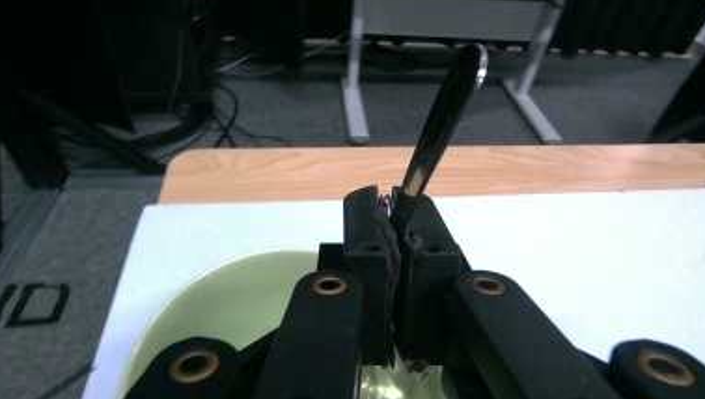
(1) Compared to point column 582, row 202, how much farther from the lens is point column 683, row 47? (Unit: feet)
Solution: ~6.6 ft
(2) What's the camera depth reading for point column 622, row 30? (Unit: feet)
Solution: ~7.1 ft
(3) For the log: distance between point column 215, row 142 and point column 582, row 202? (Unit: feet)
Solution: ~4.0 ft
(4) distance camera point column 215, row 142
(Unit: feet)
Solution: ~4.5 ft
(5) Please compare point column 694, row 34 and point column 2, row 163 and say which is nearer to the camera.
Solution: point column 2, row 163
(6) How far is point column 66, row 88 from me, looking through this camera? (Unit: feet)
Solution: ~3.5 ft
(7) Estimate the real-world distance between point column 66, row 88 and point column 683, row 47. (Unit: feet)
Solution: ~9.8 ft
